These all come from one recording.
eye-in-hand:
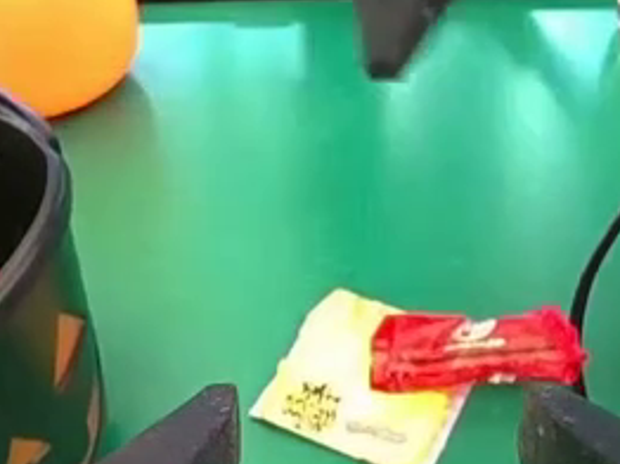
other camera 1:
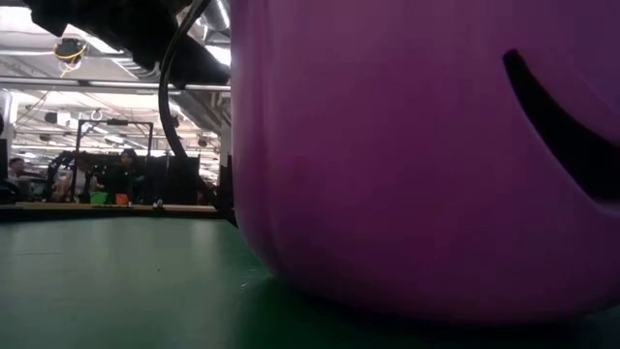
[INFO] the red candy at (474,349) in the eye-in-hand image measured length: 8.8 centimetres
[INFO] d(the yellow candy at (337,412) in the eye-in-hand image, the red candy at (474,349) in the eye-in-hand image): 6.5 centimetres
